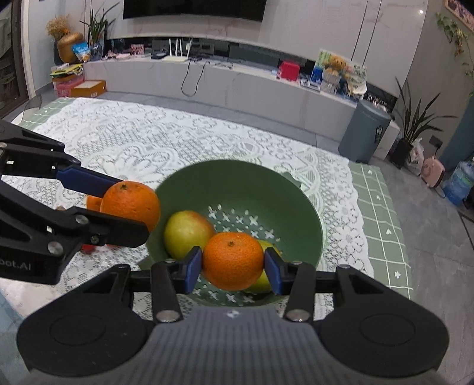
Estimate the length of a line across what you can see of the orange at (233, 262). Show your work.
True size ~ 4.0 cm
Edge pixels: (233, 232), (233, 290)
Apparent size = 290 - 232 = 58 px
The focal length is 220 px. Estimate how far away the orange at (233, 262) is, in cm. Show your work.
Depth = focal length * true size / apparent size = 220 * 4.0 / 58 = 15.2 cm
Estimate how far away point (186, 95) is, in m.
1.552
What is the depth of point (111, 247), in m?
0.266
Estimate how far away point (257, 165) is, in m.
0.295
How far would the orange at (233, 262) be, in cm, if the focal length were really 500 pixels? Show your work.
Depth = focal length * true size / apparent size = 500 * 4.0 / 58 = 34.5 cm
